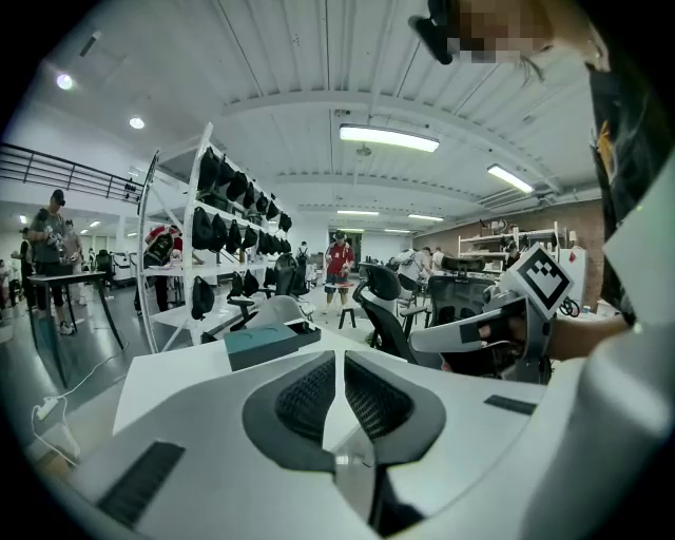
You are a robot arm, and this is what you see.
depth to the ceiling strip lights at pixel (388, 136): 58.1 inches
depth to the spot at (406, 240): 184.7 inches
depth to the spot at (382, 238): 185.5 inches
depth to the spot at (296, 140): 79.2 inches
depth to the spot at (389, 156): 92.7 inches
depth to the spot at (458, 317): 44.9 inches
